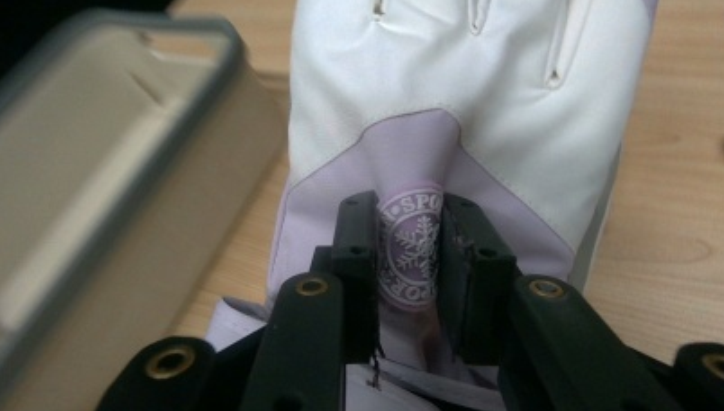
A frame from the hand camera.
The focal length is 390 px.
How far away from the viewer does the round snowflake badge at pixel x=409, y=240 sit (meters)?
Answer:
That's 0.093 m.
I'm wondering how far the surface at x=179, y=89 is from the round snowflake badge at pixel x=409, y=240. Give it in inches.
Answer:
The distance is about 12.4 in.
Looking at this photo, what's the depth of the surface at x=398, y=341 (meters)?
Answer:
0.098 m, roughly.
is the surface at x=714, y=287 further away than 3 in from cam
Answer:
yes
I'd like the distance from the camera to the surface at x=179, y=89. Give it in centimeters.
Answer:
It's 33.8 cm away.
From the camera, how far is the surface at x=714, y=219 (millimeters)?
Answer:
It's roughly 185 mm from the lens.
